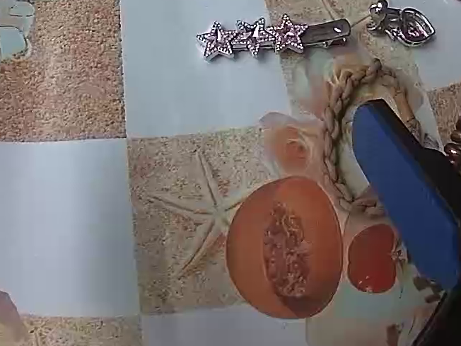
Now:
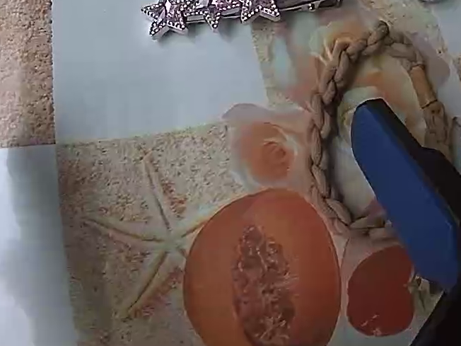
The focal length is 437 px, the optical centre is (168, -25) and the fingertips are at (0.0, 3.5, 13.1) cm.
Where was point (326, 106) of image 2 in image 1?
[335, 116]
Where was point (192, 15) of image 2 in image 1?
[237, 44]
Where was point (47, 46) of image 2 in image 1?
[118, 59]
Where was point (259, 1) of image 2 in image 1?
[288, 37]
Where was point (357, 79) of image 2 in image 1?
[356, 99]
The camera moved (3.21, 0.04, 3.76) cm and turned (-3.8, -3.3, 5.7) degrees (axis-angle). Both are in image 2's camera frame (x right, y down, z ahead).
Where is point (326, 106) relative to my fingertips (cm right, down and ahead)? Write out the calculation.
Match in image 1: (335, 116)
Lens distortion: too large to triangulate
Depth ≈ 11.3 cm
Right of the camera ≈ 4.4 cm
Down from the camera ≈ 3.7 cm
Offset = (right, down, depth) - fingertips = (4.4, 3.7, 11.3) - (0.0, 3.5, 13.1) = (4.4, 0.2, -1.8) cm
Would closing now pinch that exact spot? maybe
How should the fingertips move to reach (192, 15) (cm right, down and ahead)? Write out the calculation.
Match in image 1: (237, 44)
Lens distortion: small
With the camera's turn undone = (237, 44) rotated by (3.8, 3.3, -5.7) degrees = (268, 7)
Parallax in x = 268 - 192 = 76 px
Pixels from centre = 268 - 168 = 100 px
Depth = (focal length × move right - pixels from centre × move ahead) / parallax = (437 × 3.21 - 100 × 3.76) / 76 = (1402.77 - 376) / 76 = 1026.77 / 76 = 13.5 cm
Right of the camera = (x - centre x) × depth / focal length = (192 - 168) × 13.5 / 437 = 0.7 cm
Down from the camera = (y - centre y) × depth / focal length = (15 - (-25)) × 13.5 / 437 = 1.2 cm
Offset = (right, down, depth) - fingertips = (0.7, 1.2, 13.5) - (0.0, 3.5, 13.1) = (0.7, -2.3, 0.4) cm
Would closing now pinch that exact spot? no
